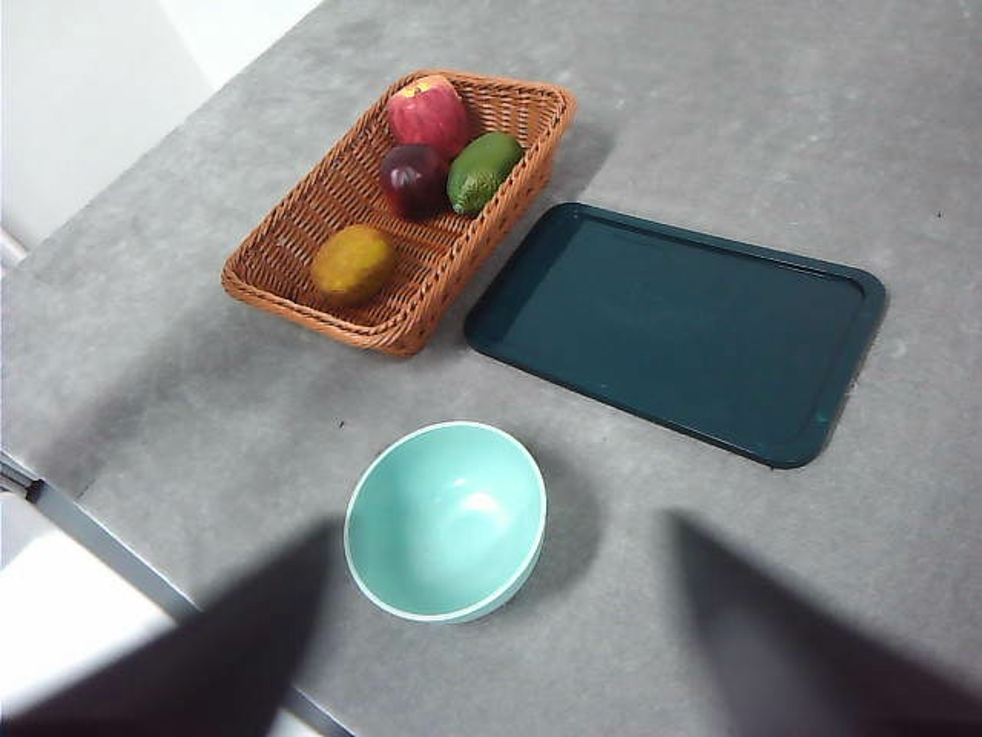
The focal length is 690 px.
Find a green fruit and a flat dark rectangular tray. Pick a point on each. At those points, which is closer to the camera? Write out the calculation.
Green fruit: pixel (484, 169), depth ≈ 55.8 cm
Flat dark rectangular tray: pixel (674, 329), depth ≈ 49.2 cm
Depths: 49.2 < 55.8
Answer: flat dark rectangular tray
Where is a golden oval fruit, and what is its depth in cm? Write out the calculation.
Location: (353, 263)
Edges: (318, 291), (391, 236)
Apparent size = √((391 − 318)² + (291 − 236)²) = 91 px
True size ≈ 7.2 cm
Distance from the camera = focal length × true size / apparent size = 690 × 7.2 / 91 = 54.6 cm
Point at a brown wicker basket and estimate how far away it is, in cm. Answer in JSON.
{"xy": [335, 206], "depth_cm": 62.1}
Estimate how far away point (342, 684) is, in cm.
40.9
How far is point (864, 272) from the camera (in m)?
0.475
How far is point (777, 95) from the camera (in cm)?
61.2
